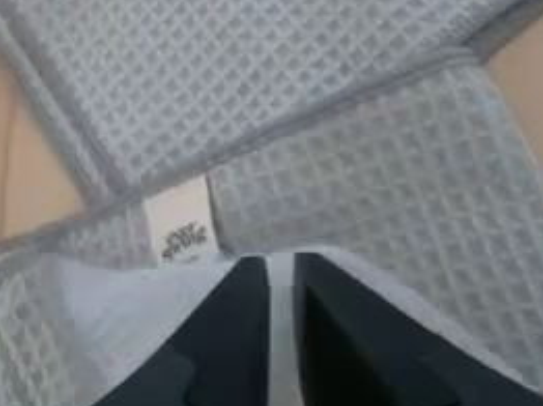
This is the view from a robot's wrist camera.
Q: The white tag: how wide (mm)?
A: 22 millimeters
